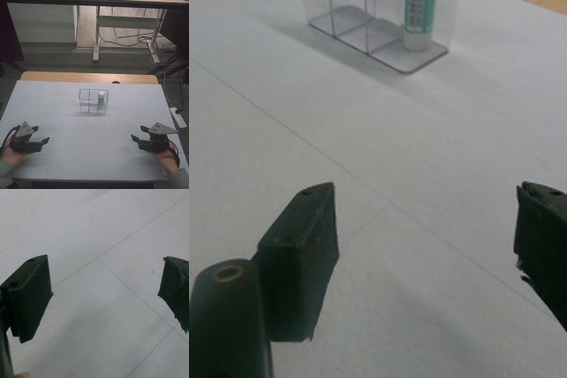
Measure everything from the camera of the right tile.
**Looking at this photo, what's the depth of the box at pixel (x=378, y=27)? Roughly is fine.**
25 centimetres

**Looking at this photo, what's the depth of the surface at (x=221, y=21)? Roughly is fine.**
32 centimetres

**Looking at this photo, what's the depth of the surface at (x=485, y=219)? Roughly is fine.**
18 centimetres

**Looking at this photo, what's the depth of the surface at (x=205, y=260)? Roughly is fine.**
16 centimetres

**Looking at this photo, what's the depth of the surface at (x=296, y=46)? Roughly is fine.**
29 centimetres

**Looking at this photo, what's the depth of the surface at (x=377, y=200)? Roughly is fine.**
19 centimetres

